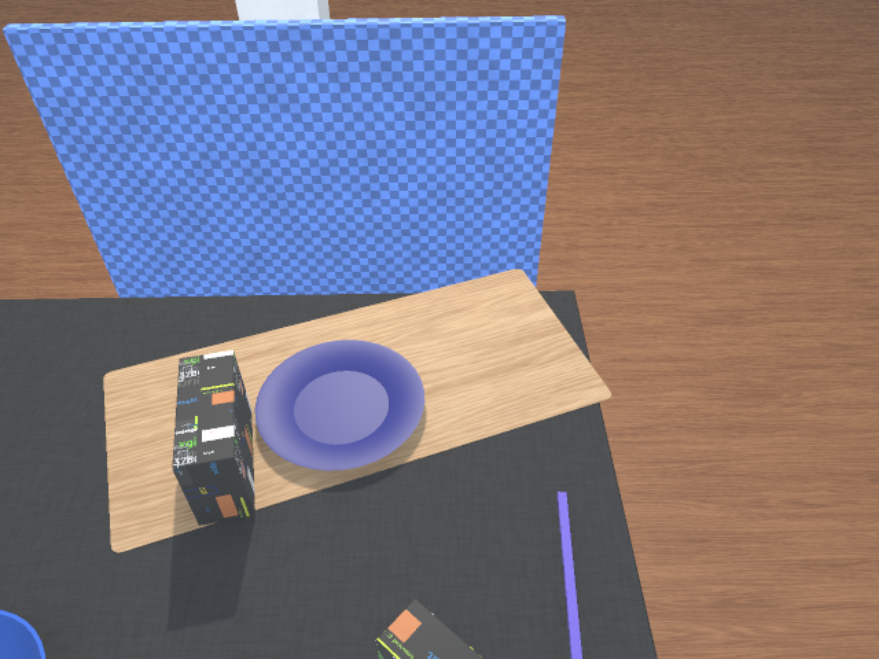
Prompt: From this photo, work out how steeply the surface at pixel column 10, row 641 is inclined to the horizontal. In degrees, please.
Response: 47

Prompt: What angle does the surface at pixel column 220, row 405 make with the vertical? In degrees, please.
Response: 90

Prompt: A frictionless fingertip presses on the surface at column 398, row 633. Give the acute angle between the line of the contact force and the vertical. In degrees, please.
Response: 0

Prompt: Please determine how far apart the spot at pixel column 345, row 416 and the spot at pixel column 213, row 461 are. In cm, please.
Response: 17.5

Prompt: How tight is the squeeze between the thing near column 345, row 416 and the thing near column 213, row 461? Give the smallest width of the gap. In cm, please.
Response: 0.6

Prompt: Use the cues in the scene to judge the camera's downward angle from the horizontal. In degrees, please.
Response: 44

